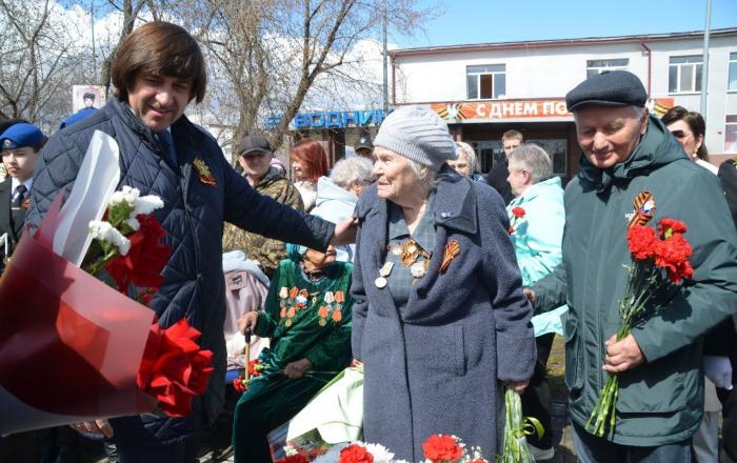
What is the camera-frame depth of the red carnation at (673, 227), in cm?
197.7
